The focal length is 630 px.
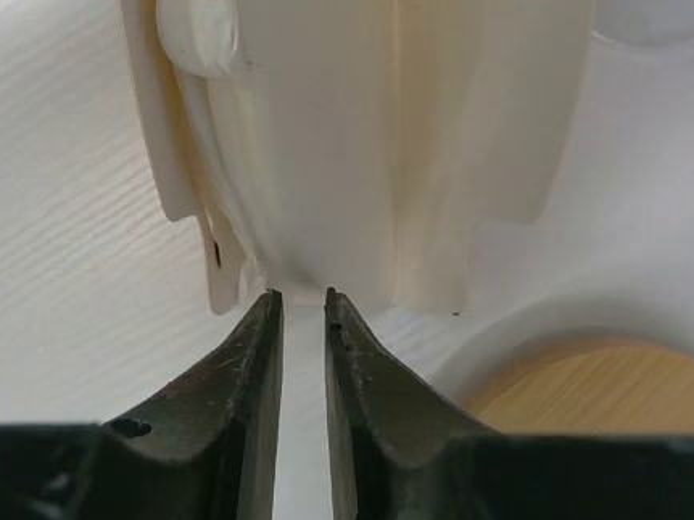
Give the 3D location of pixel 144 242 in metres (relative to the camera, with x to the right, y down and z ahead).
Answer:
(-0.064, -0.006, 0.196)

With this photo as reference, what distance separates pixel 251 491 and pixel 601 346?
0.479ft

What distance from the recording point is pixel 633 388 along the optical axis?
193 mm

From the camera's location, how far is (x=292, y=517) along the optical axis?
0.703 ft

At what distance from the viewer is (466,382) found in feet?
0.699

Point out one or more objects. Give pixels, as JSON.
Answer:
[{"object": "coffee filter", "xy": [305, 73]}]

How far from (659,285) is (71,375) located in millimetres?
195

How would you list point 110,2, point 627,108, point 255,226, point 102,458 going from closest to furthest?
point 102,458 < point 255,226 < point 110,2 < point 627,108

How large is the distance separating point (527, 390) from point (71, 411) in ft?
0.468

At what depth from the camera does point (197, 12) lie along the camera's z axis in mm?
94

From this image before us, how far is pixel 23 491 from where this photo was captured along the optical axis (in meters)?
0.031

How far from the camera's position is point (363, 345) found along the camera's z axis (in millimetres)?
109

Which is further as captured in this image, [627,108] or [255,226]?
[627,108]

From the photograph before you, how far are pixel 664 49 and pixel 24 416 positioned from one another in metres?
0.238

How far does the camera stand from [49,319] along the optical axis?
19.7 cm

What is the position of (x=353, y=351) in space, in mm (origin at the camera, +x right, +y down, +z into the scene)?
(1, 15, 105)

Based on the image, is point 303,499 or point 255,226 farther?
point 303,499

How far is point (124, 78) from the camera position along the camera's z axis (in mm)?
188
